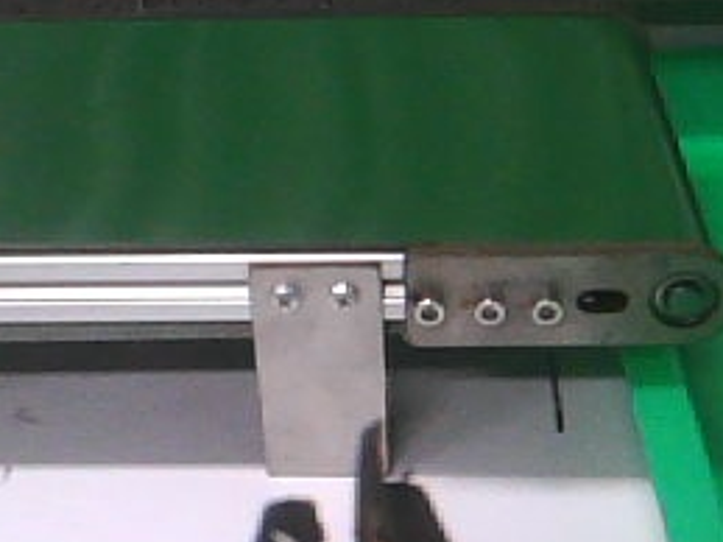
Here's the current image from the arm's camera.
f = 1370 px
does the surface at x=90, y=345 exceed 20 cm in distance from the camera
yes
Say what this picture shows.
It shows the end of a green conveyor belt with a metal frame, held by a metal bracket over a white and grey surface.
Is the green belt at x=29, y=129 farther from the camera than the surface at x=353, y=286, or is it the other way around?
the green belt at x=29, y=129
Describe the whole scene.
A dark green conveyor belt runs across the upper part of the view, with a silver metal rail and an end plate along its near side. A flat metal bracket fixed with two screws hangs from the rail. Bright green parts are on the right, and dark gripper parts show at the bottom edge over a white surface.
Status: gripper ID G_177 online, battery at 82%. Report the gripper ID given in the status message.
G_177
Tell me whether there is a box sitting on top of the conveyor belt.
No, the visible part of the belt is empty.
